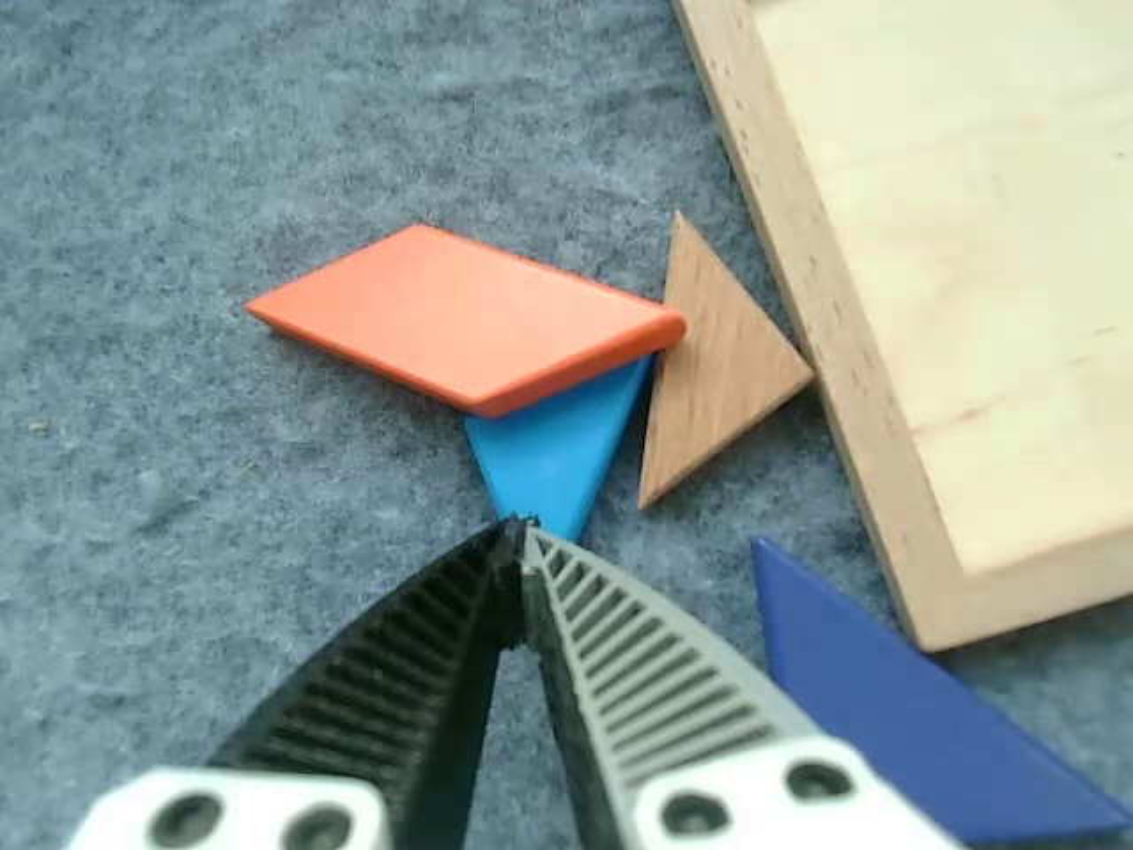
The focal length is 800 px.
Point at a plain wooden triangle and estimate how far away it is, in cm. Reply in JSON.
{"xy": [717, 363], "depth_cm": 12.0}
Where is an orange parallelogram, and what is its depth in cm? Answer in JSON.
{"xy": [464, 319], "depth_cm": 12.1}
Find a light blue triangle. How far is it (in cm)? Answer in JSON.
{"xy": [558, 452], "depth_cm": 12.3}
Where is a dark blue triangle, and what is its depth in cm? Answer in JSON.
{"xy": [903, 710], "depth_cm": 11.0}
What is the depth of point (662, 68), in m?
0.135
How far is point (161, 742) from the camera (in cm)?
14.0
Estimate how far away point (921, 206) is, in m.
0.124
